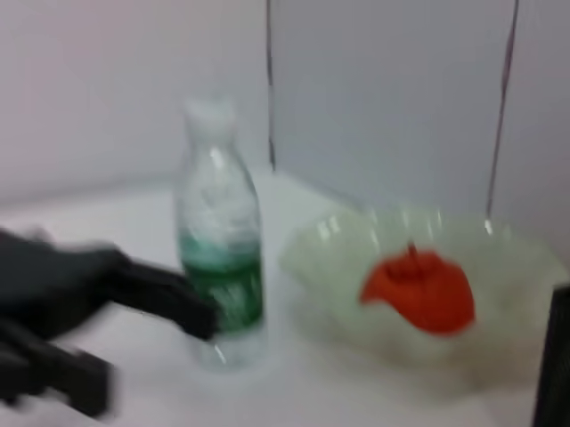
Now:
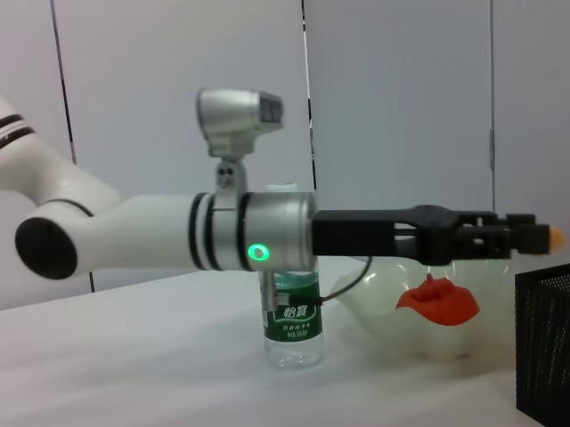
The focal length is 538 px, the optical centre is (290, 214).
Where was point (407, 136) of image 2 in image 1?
[393, 45]
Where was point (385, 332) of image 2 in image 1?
[349, 326]
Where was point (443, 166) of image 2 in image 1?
[437, 91]
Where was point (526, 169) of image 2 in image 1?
[551, 106]
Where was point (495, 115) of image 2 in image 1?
[518, 26]
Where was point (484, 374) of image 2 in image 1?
[477, 392]
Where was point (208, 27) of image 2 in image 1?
out of view
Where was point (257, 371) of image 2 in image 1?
[173, 370]
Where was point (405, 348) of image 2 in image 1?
[374, 345]
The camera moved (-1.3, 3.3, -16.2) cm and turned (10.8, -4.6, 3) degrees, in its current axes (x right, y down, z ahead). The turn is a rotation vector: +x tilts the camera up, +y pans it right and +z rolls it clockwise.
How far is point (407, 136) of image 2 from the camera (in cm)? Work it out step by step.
Same point in image 1: (393, 45)
Lens distortion: small
Corrected for the turn = (393, 45) rotated by (-10.8, 4.6, -3) degrees = (427, 143)
Shift in x = 427 - 407 = 20 px
Pixels from centre = 427 - 290 = 137 px
Depth = (focal length * move right - pixels from centre * move ahead) / shift = (538 * (-1.3) - 137 * (-16.2)) / 20 = (-699.4 - (-2219.4)) / 20 = 1520 / 20 = 76.0 cm
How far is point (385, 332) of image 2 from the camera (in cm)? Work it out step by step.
Same point in image 1: (349, 326)
Lens distortion: small
Corrected for the turn = (349, 326) rotated by (-10.8, 4.6, -3) degrees = (407, 435)
Shift in y = 435 - 332 = 103 px
Pixels from centre = 435 - 214 = 221 px
Depth = (focal length * move down - pixels from centre * move ahead) / shift = (538 * 3.3 - 221 * (-16.2)) / 103 = (1775.4 - (-3580.2)) / 103 = 5355.6 / 103 = 52.0 cm
